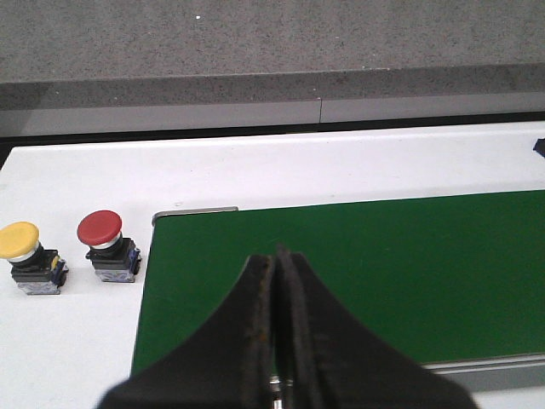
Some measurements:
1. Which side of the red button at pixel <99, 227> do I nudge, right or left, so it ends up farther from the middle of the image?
right
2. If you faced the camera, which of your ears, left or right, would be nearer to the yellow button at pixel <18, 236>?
right
